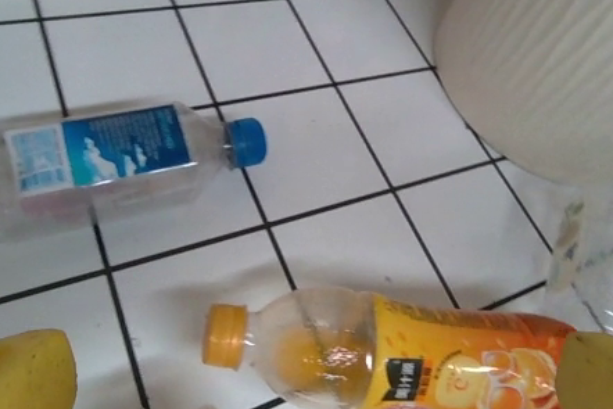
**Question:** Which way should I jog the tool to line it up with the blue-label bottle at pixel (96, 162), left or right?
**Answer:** left

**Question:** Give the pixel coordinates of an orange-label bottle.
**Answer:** (394, 357)

